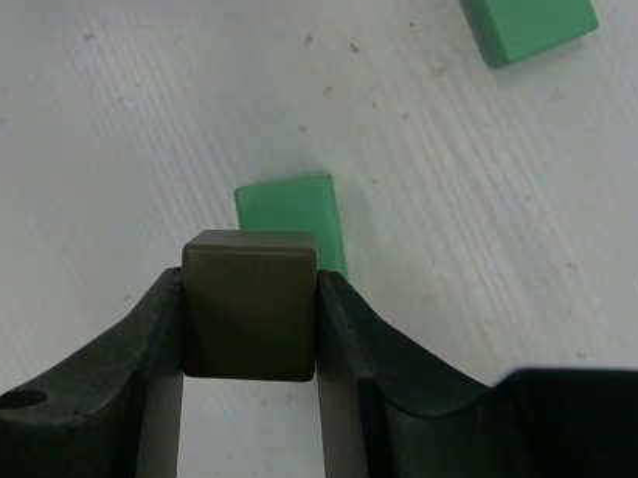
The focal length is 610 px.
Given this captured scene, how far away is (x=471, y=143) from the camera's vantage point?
0.203 meters

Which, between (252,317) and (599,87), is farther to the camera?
(599,87)

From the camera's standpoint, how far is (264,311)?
0.133 metres

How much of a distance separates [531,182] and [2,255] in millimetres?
186

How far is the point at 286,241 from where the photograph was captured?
14.0cm

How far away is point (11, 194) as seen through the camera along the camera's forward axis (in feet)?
0.689

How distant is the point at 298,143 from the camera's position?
0.673 feet

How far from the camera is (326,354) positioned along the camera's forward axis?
123 millimetres

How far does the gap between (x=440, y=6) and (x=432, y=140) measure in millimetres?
43

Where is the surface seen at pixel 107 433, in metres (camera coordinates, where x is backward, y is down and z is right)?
(-0.065, 0.021, -0.023)

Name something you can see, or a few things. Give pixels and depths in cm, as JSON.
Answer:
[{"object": "dark olive-brown cube", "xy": [249, 303], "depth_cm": 13.3}, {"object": "pale green block", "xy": [289, 214], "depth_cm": 18.7}]

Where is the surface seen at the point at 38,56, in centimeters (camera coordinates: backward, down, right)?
(-20.4, -6.5, -10.0)

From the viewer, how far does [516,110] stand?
0.201m

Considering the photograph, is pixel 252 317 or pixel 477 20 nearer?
pixel 252 317

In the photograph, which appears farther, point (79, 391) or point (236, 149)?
point (236, 149)

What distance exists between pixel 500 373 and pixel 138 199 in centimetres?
13.6

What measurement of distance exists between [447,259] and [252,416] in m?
0.087

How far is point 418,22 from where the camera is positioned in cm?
19.9
